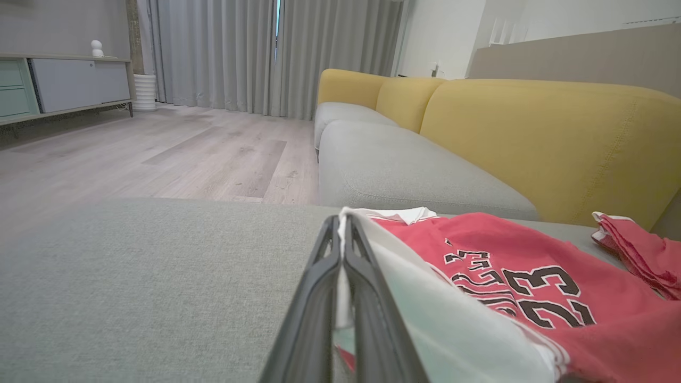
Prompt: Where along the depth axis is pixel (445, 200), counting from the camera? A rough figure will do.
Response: The camera is 63 cm from pixel (445, 200).

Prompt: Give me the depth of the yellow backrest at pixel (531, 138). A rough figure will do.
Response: Looks like 80 cm.

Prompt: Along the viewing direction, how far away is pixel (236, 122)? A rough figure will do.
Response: Estimated at 275 cm.

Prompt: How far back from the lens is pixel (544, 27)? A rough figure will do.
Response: Roughly 142 cm from the viewpoint.

